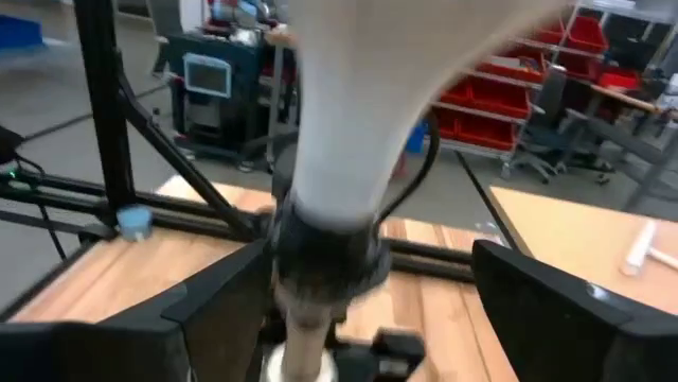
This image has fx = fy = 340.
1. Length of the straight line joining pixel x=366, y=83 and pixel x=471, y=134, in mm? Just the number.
3151
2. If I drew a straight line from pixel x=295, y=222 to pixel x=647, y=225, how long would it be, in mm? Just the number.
1157
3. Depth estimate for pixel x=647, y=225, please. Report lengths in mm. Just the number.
911
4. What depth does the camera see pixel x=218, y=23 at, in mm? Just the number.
2077
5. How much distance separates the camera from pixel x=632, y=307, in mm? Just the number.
64
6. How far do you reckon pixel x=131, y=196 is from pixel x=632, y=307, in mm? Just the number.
650
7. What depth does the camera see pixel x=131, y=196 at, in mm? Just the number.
571
